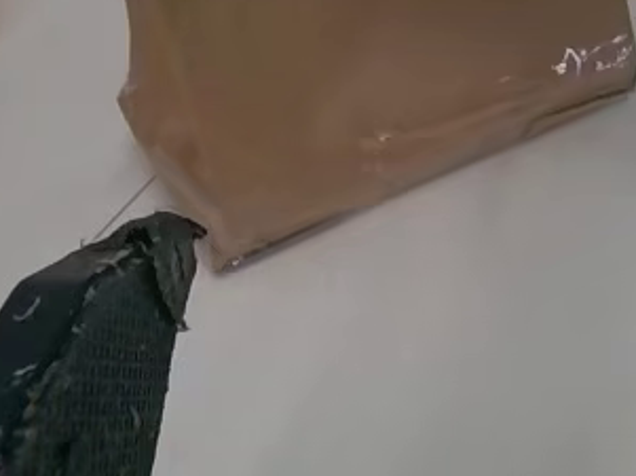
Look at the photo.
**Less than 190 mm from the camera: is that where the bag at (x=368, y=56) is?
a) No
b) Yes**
a)

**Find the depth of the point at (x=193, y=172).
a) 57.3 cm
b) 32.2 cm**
b)

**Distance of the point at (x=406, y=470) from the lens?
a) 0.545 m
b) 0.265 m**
b)

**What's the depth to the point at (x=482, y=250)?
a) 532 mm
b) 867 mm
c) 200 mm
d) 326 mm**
d)

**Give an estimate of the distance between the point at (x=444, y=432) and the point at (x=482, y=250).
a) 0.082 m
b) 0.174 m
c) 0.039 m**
a)

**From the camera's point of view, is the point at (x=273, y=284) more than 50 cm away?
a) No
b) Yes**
a)

